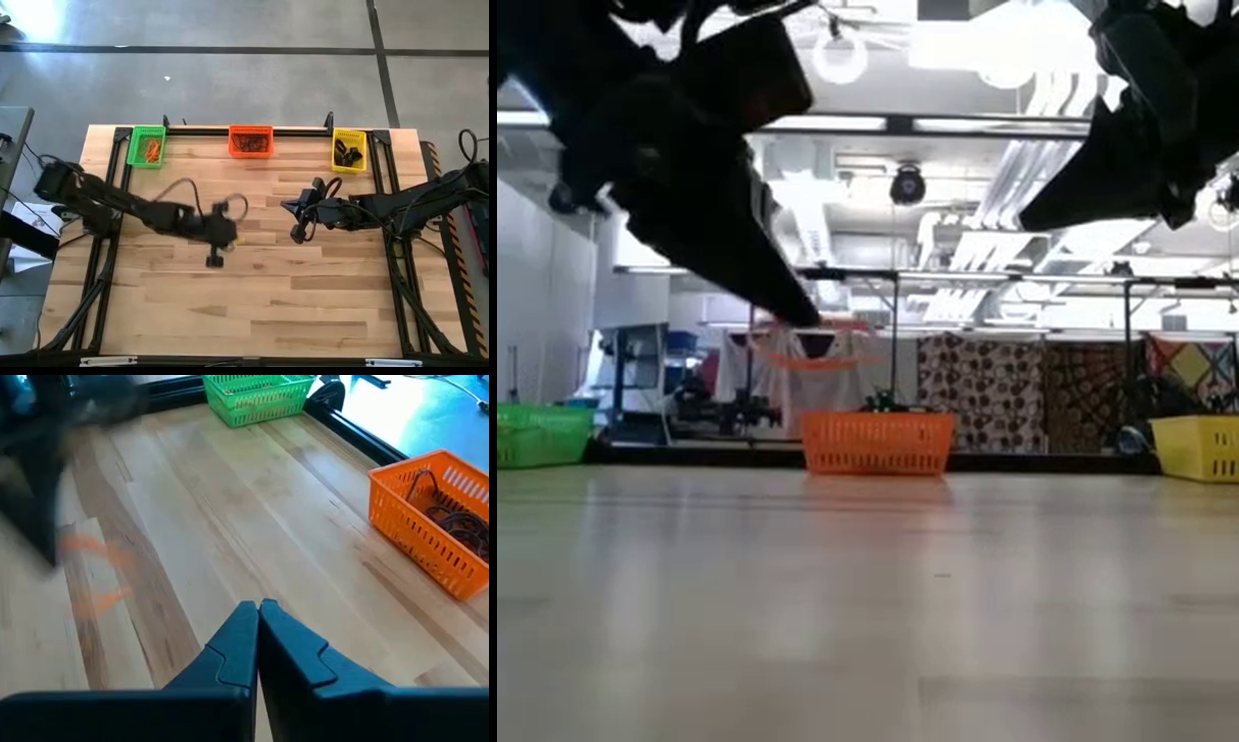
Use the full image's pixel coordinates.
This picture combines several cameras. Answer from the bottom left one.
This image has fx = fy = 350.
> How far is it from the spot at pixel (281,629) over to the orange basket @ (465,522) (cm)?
approx 37.4 centimetres
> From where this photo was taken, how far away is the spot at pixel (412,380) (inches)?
Around 116.9 inches.
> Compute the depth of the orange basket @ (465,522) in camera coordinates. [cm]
Depth: 37.9 centimetres.
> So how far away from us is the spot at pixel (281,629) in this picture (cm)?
Depth: 8.3 centimetres.
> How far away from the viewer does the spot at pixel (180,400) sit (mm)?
The camera is 573 millimetres from the spot at pixel (180,400).
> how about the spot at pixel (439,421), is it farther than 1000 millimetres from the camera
yes
